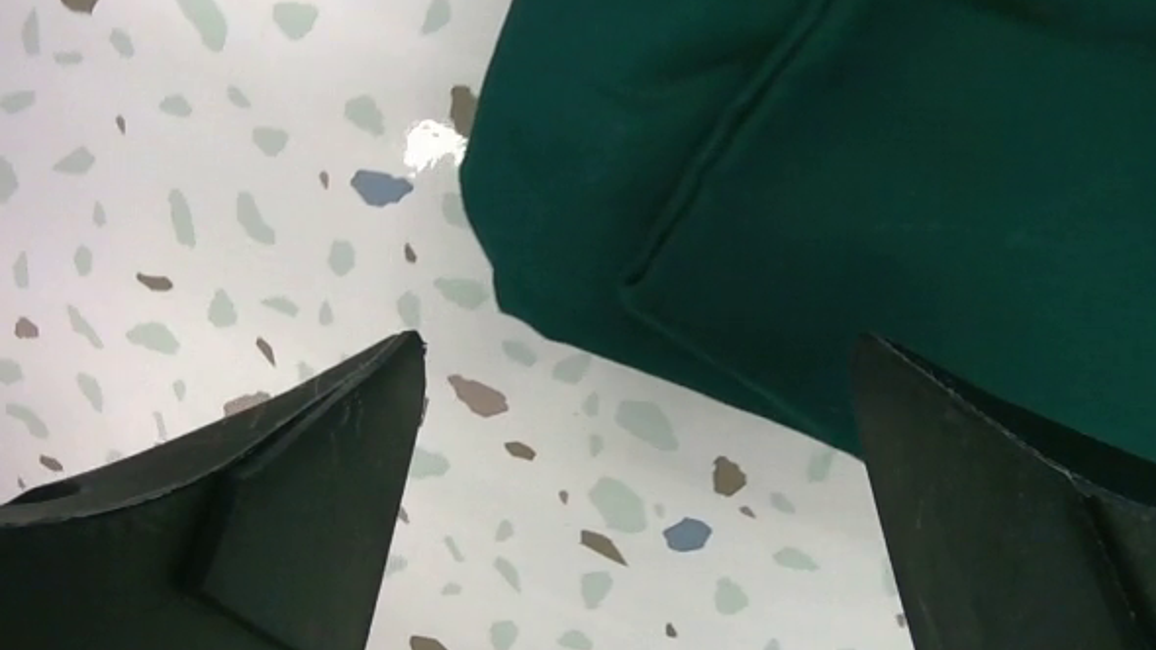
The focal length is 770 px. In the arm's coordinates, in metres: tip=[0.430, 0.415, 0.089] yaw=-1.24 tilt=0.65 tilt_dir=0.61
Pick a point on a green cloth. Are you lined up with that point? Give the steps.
Green cloth: at (955, 128)
Going straight down, the gripper lands at: (666, 298)
Error right in the picture ≈ 0.061 m
Error up in the picture ≈ 0.040 m
Picture right, in the arm's axes = (cos(yaw), sin(yaw)) = (cos(-1.24), sin(-1.24)) = (0.325, -0.946)
Picture up, in the arm's axes = (-sin(yaw), cos(yaw)) = (0.946, 0.325)
Move = error right * picture right + error up * picture up = 0.061 * (0.325, -0.946) + 0.040 * (0.946, 0.325) = (0.058, -0.045) m
Target = tip + move = (0.430, 0.415) + (0.058, -0.045) = (0.488, 0.370) m
Length of the move = sqrt(0.058^2 + (-0.045)^2) = 0.073 m
Lined up (within 0.02 m)? 0.073 >= 0.02, so no
